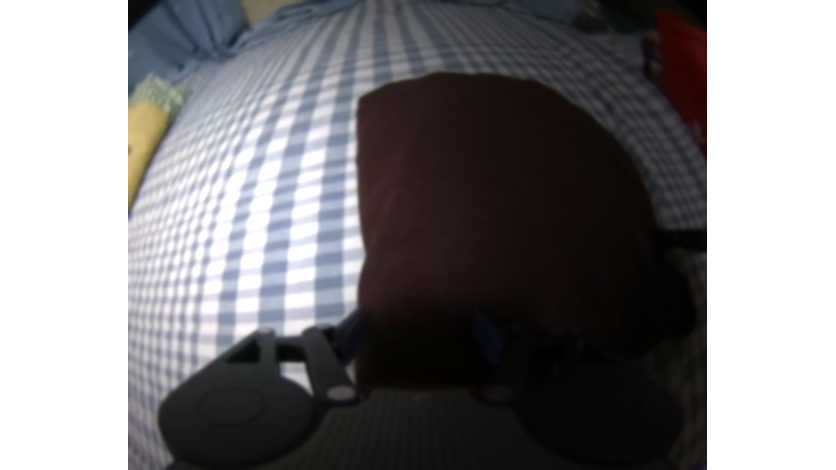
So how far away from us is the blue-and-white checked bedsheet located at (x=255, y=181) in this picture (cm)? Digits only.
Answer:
28.9
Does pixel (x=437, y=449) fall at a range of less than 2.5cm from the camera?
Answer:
No.
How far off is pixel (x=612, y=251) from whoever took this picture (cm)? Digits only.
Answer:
19.3
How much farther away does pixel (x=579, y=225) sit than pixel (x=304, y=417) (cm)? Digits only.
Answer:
15.9
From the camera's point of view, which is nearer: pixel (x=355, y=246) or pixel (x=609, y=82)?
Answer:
pixel (x=355, y=246)
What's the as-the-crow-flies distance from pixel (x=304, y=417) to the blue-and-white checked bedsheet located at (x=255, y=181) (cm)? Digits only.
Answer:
33.0
